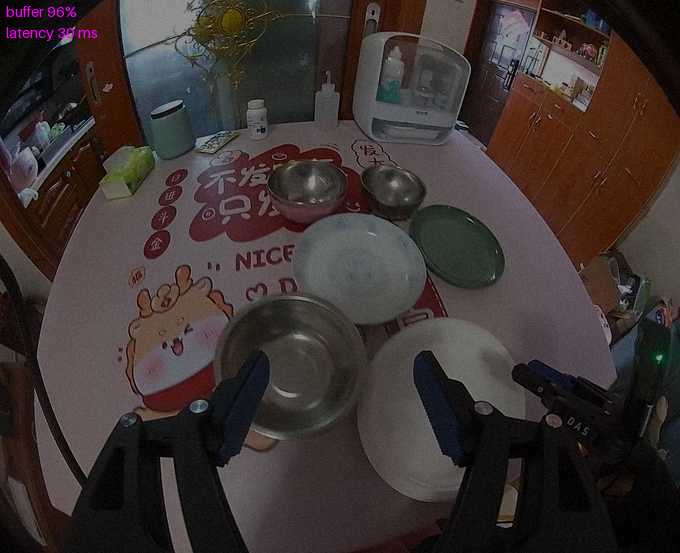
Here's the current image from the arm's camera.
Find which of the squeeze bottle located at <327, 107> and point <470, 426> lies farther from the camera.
Out of the squeeze bottle located at <327, 107> and point <470, 426>, the one further from the camera is the squeeze bottle located at <327, 107>.

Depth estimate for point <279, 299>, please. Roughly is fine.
Along the camera's viewing axis, point <279, 299> is 28 centimetres out.

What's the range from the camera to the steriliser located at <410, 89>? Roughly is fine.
As far as I can tell, the steriliser located at <410, 89> is 47 centimetres from the camera.

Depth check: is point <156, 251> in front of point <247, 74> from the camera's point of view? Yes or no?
Yes.

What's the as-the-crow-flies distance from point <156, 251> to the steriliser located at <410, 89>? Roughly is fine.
The straight-line distance between point <156, 251> and the steriliser located at <410, 89> is 64 centimetres.

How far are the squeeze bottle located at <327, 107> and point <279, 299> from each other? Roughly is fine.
The real-world distance between the squeeze bottle located at <327, 107> and point <279, 299> is approximately 53 centimetres.

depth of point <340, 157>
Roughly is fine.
The estimated depth of point <340, 157> from the camera is 52 centimetres.

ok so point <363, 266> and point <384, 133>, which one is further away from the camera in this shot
Measured from the camera, the farther of point <363, 266> and point <384, 133> is point <384, 133>.

